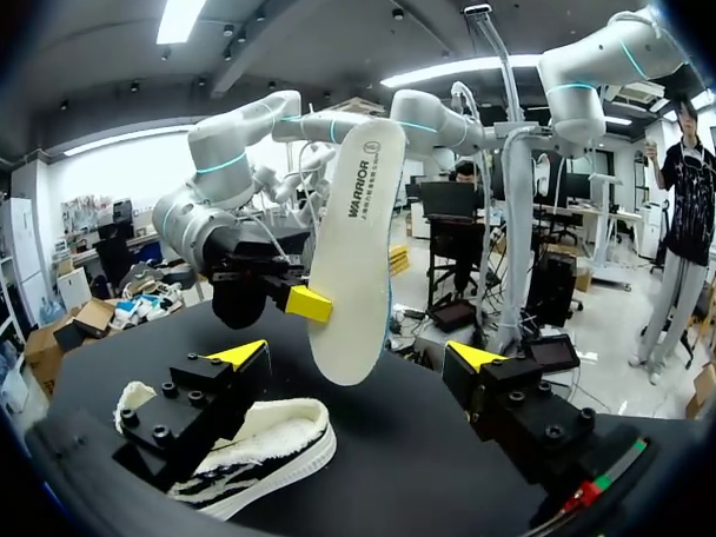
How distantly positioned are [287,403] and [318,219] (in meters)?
1.926

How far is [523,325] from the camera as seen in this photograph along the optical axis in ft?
3.220

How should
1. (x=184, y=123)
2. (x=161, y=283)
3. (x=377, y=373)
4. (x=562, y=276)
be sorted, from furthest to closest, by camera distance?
(x=184, y=123)
(x=161, y=283)
(x=562, y=276)
(x=377, y=373)

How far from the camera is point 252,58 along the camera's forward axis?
7.188 ft

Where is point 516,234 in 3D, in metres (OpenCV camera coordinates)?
(0.582, -0.117, 0.776)

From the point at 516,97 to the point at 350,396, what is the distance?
109.4cm

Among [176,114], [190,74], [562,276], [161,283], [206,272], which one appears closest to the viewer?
[206,272]

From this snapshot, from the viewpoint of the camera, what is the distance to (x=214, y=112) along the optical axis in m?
3.315

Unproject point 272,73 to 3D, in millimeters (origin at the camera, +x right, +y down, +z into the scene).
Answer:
(-1604, -3610, 3377)

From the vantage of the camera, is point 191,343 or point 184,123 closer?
point 191,343

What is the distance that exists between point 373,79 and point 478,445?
5.535 metres

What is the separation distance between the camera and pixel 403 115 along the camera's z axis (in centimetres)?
49.8

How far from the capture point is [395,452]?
0.684 ft

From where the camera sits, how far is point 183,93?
2.688 metres

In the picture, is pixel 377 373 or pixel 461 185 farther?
pixel 461 185

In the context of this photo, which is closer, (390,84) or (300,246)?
(300,246)

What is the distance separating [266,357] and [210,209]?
0.953 feet

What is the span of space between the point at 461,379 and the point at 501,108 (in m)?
5.782

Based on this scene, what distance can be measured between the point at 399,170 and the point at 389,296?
0.103 m

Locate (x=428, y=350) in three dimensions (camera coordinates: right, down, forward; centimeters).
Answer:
(32.5, 38.4, 108.6)

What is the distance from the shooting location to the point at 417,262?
318.6 cm

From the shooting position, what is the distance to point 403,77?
2.702 m

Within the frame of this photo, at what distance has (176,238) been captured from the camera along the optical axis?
0.968 feet
